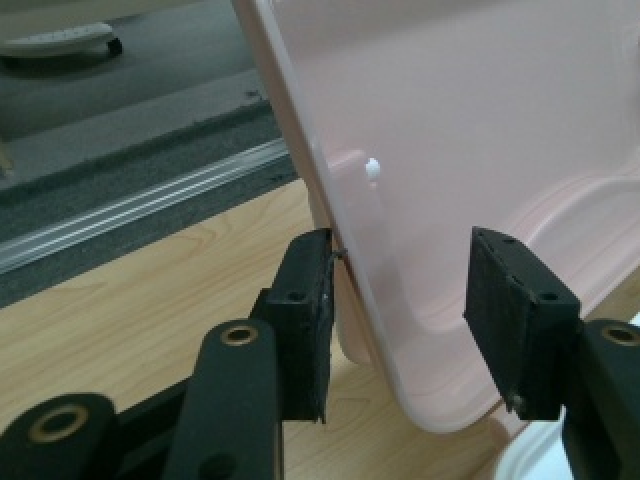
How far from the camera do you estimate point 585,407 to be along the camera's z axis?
65mm

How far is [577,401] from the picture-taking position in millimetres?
68

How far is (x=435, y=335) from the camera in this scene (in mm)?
157

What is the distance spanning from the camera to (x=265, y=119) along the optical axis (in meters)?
1.40

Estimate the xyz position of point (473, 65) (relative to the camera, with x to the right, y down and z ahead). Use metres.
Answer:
(0.057, -0.065, 0.157)

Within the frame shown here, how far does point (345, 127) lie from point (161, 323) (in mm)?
216

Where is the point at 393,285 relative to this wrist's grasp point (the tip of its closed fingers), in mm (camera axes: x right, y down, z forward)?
(5, 7, 29)

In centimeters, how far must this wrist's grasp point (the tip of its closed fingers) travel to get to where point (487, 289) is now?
3.0

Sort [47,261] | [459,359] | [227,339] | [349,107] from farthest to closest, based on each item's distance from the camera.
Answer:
[47,261] > [459,359] > [349,107] > [227,339]

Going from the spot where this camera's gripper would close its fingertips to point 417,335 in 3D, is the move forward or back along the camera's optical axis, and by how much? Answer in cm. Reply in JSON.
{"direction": "forward", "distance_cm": 4.1}

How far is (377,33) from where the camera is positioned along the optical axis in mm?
129

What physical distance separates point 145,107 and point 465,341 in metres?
1.49

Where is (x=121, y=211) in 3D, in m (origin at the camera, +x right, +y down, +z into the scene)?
(-0.509, -0.075, 1.162)

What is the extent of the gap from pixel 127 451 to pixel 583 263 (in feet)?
0.60

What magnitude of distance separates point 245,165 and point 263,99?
327mm

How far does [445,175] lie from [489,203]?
2.5 centimetres

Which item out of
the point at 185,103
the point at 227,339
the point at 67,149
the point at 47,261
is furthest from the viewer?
the point at 185,103

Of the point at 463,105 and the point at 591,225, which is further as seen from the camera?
the point at 591,225

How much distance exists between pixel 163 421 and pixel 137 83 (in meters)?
1.67

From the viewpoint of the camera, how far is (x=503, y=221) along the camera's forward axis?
17.2 centimetres

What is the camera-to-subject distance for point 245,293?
30.6cm

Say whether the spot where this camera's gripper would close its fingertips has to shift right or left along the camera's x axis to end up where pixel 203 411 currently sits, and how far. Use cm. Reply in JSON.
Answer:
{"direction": "left", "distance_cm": 3.3}

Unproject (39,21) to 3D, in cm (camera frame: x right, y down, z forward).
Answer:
(-66.3, -52.0, 108.2)

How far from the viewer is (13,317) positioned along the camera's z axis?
0.971 ft

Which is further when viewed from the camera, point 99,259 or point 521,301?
point 99,259

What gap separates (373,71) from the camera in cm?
13.1

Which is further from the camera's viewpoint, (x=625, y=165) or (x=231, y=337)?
(x=625, y=165)
